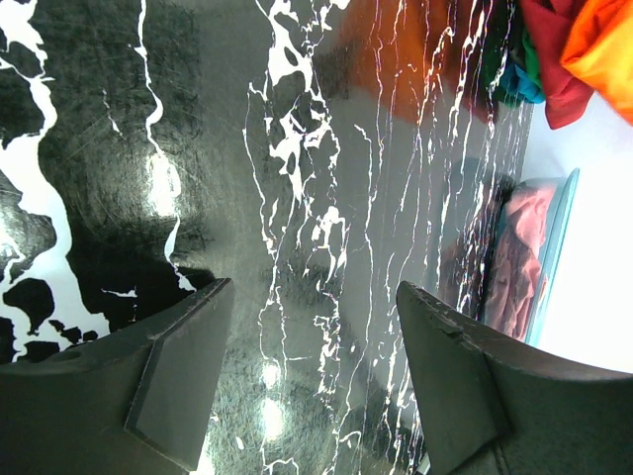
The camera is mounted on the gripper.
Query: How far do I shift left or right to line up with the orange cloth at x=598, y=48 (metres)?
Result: right by 0.262 metres
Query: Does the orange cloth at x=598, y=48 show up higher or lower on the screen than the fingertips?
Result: higher
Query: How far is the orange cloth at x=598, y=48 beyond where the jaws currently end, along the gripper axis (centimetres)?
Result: around 28.6 centimetres
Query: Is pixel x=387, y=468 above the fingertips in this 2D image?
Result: no
